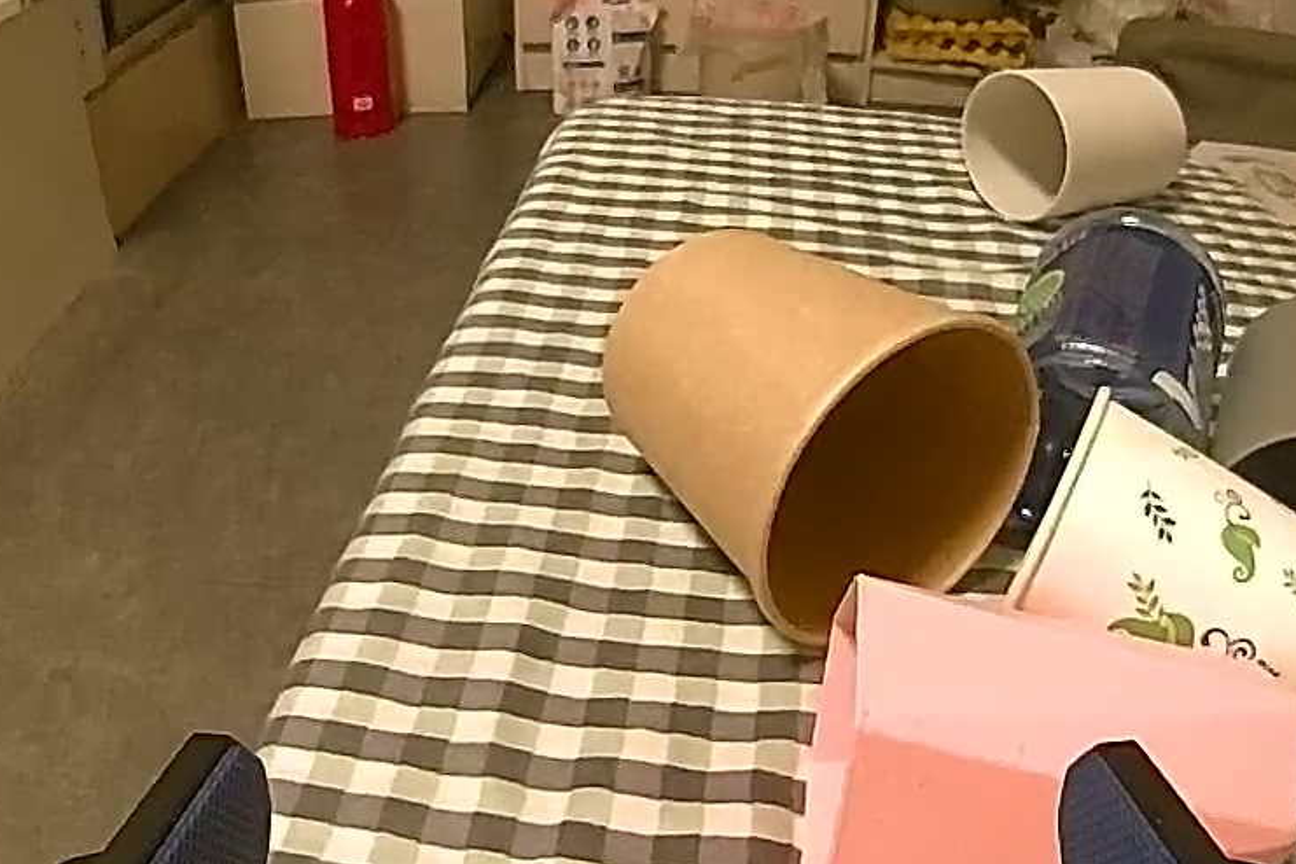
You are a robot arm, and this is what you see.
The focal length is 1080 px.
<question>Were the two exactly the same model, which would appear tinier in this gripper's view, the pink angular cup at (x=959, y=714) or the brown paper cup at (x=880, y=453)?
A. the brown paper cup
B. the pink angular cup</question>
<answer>A</answer>
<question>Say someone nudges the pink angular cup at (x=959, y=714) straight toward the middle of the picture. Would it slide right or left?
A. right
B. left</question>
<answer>B</answer>
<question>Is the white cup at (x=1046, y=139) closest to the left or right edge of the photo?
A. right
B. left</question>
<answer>A</answer>
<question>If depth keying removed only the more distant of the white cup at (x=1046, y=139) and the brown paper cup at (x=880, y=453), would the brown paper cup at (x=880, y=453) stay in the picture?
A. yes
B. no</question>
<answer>A</answer>
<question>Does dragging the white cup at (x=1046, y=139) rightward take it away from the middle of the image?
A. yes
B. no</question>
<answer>A</answer>
